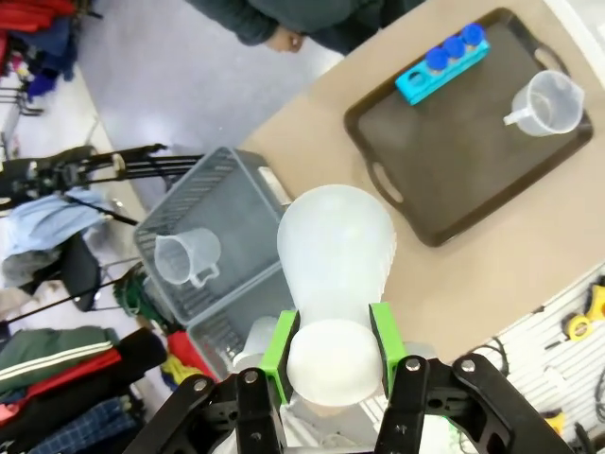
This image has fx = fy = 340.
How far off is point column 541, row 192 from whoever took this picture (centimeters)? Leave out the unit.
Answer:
50.7
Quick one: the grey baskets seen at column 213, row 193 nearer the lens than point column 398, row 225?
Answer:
No.
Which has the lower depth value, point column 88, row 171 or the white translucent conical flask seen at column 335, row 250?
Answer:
white translucent conical flask seen at column 335, row 250
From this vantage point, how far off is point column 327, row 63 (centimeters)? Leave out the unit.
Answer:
145.1
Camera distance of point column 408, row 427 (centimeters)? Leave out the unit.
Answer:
7.5
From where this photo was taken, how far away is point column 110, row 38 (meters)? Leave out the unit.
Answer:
1.860
